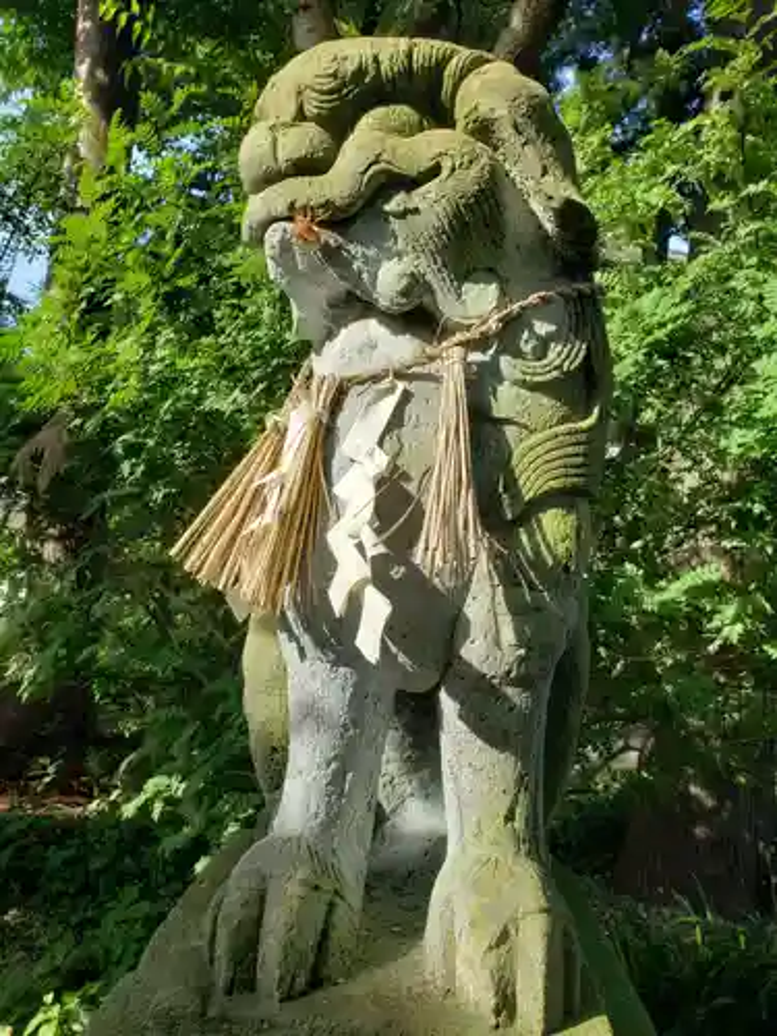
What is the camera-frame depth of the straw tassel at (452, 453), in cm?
108.4
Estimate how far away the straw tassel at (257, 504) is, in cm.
118.1
